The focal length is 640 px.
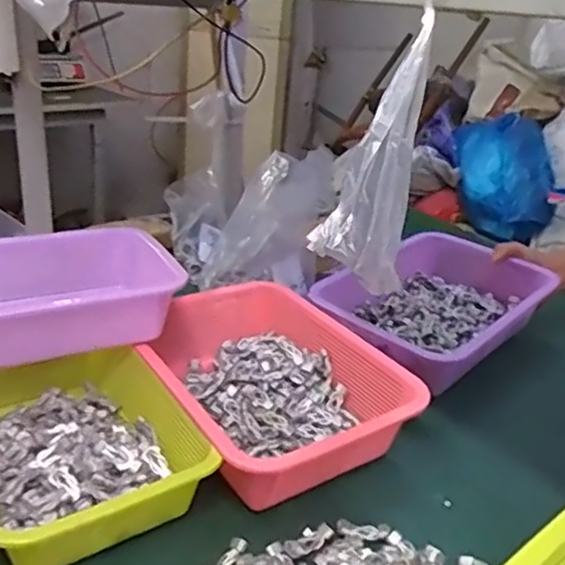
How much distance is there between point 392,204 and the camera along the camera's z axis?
335mm

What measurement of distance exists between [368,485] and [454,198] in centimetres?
125.6

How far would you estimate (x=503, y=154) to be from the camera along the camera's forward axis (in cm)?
164.3

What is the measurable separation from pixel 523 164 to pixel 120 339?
1346 mm

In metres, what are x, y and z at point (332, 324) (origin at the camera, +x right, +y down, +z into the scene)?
(0.060, 0.049, 0.762)

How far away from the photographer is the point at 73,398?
2.181 feet

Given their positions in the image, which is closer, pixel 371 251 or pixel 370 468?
pixel 371 251

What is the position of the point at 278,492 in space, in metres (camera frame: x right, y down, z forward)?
(-0.003, 0.182, 0.567)

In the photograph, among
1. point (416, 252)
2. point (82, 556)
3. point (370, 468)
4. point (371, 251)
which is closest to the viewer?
point (371, 251)

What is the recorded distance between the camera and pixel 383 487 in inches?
25.29

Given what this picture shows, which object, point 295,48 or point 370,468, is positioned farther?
point 295,48

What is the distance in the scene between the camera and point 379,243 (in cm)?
33.9

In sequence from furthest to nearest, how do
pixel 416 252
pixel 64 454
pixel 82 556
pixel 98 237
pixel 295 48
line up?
pixel 295 48 → pixel 416 252 → pixel 98 237 → pixel 64 454 → pixel 82 556

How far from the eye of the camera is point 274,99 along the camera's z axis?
2.50 metres

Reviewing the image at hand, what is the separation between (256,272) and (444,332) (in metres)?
0.26

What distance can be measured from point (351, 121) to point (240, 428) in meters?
1.64

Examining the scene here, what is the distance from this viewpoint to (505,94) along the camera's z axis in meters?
1.87

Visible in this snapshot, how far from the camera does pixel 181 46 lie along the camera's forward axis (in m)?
2.31

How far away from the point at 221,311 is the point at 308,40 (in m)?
1.86

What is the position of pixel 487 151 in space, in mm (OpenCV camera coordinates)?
(546, -350, 1661)

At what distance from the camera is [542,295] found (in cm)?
79.1

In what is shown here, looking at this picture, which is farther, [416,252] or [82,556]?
[416,252]

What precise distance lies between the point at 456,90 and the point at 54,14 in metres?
1.60
